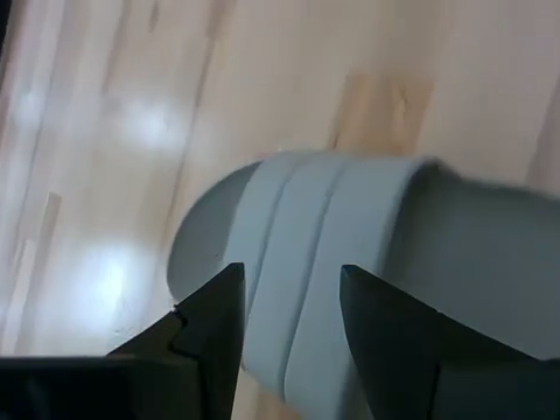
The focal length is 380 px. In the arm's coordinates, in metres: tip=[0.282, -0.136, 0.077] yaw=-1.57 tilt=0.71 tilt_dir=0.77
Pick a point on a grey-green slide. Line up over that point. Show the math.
Grey-green slide: pixel (334, 233)
Where the gripper would land: (316, 278)
Error right in the picture ≈ 0.007 m
Error up in the picture ≈ 0.015 m
Picture right, in the arm's axes = (cos(yaw), sin(yaw)) = (cos(-1.57), sin(-1.57)) = (0.001, -1.000)
Picture up, in the arm's axes = (-sin(yaw), cos(yaw)) = (1.000, 0.001)
Move = error right · picture right + error up · picture up = 0.007 · (0.001, -1.000) + 0.015 · (1.000, 0.001) = (0.015, -0.007) m
New position = tip + move = (0.282, -0.136) + (0.015, -0.007) = (0.297, -0.143) m
Distance to move = √(0.015² + (-0.007)²) = 0.017 m
Lined up before the move (within 0.02 m)? 0.017 < 0.02, so yes
